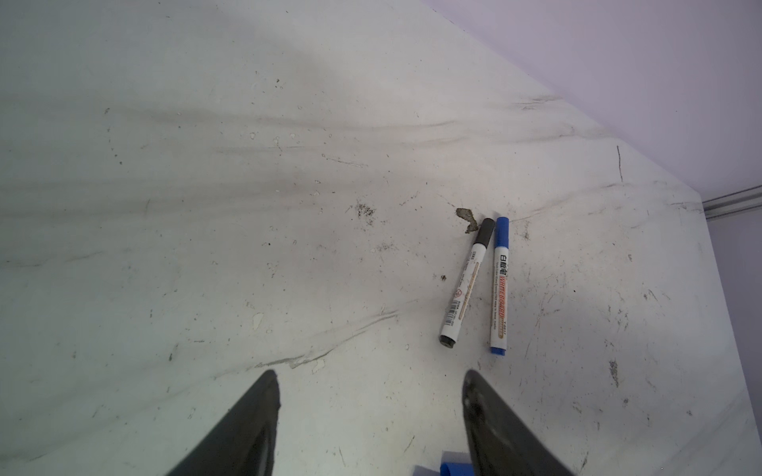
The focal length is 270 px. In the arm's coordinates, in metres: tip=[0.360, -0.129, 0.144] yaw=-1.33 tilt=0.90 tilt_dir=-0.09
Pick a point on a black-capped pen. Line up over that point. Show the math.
Black-capped pen: pixel (463, 284)
Spot straight below the gripper: (307, 365)
Gap right in the picture ≈ 0.141 m
Gap up in the picture ≈ 0.063 m
Picture right, in the arm's axes = (cos(yaw), sin(yaw)) = (cos(-1.33), sin(-1.33)) = (0.238, -0.971)
Picture up, in the arm's axes = (-sin(yaw), cos(yaw)) = (0.971, 0.238)
Move = gap right * picture right + gap up * picture up = 0.141 * (0.238, -0.971) + 0.063 * (0.971, 0.238) = (0.095, -0.122) m
Goal = tip + move = (0.360, -0.129) + (0.095, -0.122) = (0.455, -0.251) m
Length of the move = sqrt(0.095^2 + (-0.122)^2) = 0.155 m
Lined up to begin with (within 0.02 m)? 0.155 >= 0.02, so no
